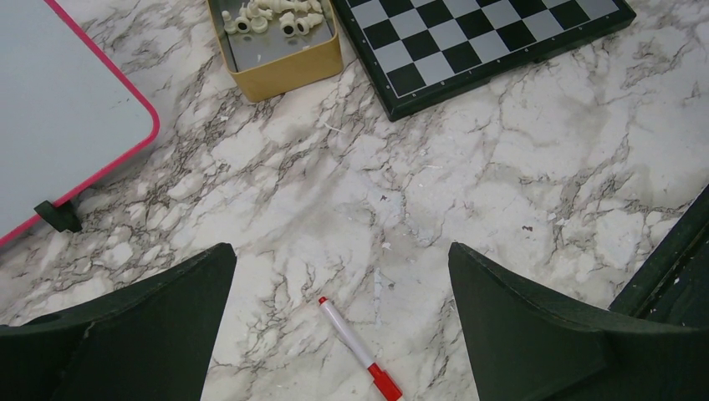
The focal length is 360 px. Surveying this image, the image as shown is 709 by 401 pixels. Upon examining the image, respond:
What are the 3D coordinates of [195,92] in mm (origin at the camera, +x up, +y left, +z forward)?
(127, 183, 405)

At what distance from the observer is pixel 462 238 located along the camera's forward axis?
0.337 metres

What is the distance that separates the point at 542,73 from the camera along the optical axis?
381 mm

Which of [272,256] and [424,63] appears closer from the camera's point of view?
[272,256]

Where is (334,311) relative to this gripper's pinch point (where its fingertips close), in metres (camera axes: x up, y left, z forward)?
(-0.075, 0.014, 0.171)

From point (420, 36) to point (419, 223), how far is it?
20.2 cm

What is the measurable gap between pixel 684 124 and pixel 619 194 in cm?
10.4

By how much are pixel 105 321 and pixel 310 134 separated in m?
0.322

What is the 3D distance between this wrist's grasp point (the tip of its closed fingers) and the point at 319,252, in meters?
0.198

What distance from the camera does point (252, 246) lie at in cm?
34.9

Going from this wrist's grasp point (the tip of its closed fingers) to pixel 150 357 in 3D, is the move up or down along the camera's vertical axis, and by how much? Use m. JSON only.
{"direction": "down", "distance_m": 0.019}

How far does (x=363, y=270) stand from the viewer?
336 mm

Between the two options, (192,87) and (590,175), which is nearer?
(590,175)

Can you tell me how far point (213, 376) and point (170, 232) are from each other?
0.144 meters

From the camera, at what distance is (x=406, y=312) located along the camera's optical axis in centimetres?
32.3

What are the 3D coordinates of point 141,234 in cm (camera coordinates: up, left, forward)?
(-3.0, 21.7, 36.1)

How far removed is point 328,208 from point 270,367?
152 millimetres

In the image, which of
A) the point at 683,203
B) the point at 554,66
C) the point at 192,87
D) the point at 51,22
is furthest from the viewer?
the point at 192,87

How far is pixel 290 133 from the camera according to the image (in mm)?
381

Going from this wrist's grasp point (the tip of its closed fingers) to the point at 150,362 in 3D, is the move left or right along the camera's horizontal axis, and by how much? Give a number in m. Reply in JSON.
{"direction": "left", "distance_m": 0.044}

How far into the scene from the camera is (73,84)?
314mm

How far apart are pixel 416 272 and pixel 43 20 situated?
0.375 meters

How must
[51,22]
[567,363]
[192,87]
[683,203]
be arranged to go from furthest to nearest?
[192,87] > [683,203] > [51,22] > [567,363]

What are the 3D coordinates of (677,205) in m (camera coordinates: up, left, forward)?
(0.000, -0.297, 0.332)

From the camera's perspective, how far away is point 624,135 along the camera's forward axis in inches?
13.98

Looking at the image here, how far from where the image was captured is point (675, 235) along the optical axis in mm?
325
